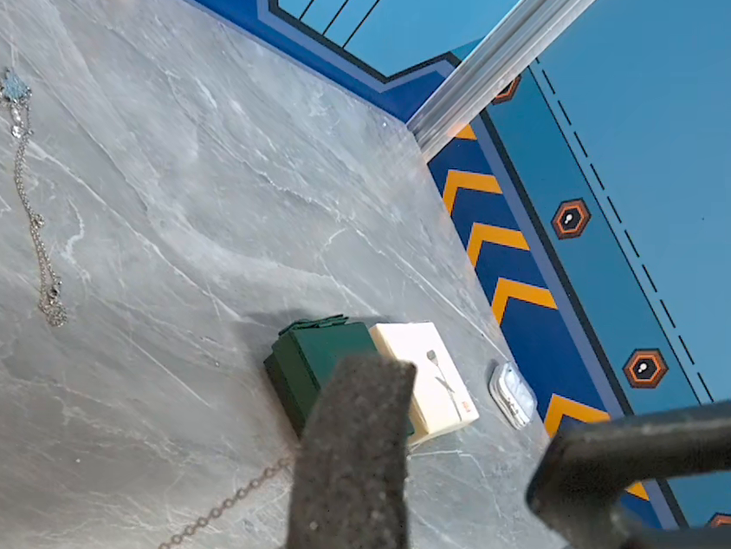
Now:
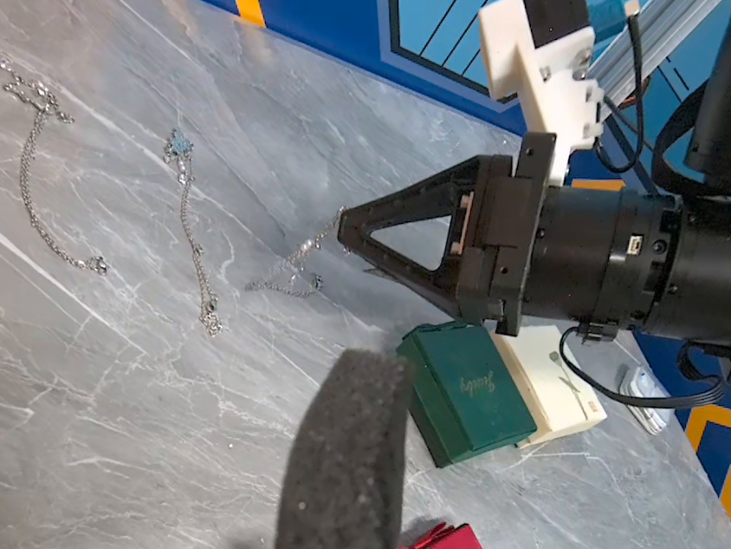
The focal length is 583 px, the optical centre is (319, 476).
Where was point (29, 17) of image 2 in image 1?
out of view
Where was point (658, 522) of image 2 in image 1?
[522, 516]
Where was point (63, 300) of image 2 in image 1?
out of view
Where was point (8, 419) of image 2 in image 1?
out of view
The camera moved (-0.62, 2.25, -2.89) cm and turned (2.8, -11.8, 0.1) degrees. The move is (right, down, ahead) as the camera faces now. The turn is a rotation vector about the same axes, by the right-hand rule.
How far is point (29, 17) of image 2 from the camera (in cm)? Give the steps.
Same point in image 1: out of view, so can't triangulate
Depth ~ 37.0 cm
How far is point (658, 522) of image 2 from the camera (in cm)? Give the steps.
Same point in image 1: (522, 516)
Lens distortion: small
With the camera's turn undone = (522, 516) rotated by (-2.8, 11.8, -0.1) degrees = (671, 550)
Parallax in y = 550 - 522 = 28 px
Pixels from centre = 550 - 476 = 74 px
Depth = (focal length * move down - pixels from centre * move ahead) / parallax = (583 * 2.25 - 74 * (-2.89)) / 28 = (1311.75 - (-213.86)) / 28 = 1525.61 / 28 = 54.5 cm
